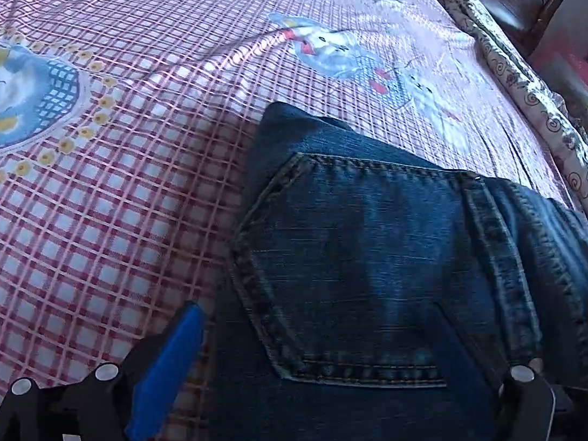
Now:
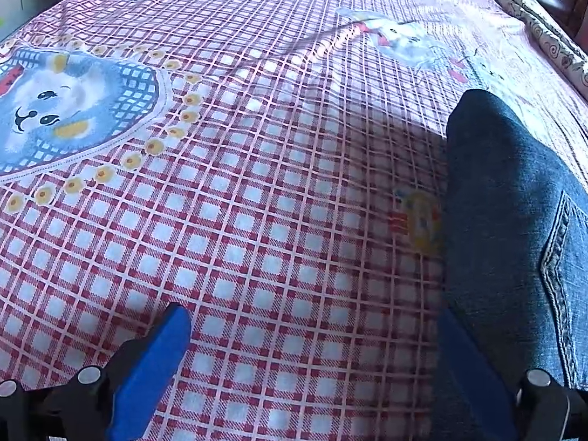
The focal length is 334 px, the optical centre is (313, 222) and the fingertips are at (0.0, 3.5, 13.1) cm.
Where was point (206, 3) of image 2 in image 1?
[143, 3]
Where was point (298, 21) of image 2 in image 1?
[225, 26]
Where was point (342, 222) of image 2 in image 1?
[218, 223]
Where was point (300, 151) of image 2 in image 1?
[191, 155]
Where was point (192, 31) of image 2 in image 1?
[122, 32]
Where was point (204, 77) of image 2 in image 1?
[120, 81]
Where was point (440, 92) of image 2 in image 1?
[352, 102]
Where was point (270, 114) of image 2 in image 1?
[172, 119]
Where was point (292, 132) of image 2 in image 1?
[188, 137]
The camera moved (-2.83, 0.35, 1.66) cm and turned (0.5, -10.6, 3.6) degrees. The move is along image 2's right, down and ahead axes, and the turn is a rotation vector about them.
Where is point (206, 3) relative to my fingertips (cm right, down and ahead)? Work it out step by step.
In image 1: (143, 3)
Lens distortion: too large to triangulate
Depth by eye ~ 23.0 cm
Right of the camera ~ -9.1 cm
Down from the camera ~ -18.8 cm
From the fingertips = (right, down, depth) - fingertips = (-9.1, -18.8, 23.0) - (0.0, 3.5, 13.1) = (-9.1, -22.3, 9.9) cm
Between the fingers? no
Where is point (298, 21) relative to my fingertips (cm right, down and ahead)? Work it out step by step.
In image 1: (225, 26)
Lens distortion: too large to triangulate
Depth by eye ~ 25.0 cm
Right of the camera ~ -1.3 cm
Down from the camera ~ -17.3 cm
From the fingertips = (right, down, depth) - fingertips = (-1.3, -17.3, 25.0) - (0.0, 3.5, 13.1) = (-1.3, -20.8, 11.9) cm
Between the fingers? no
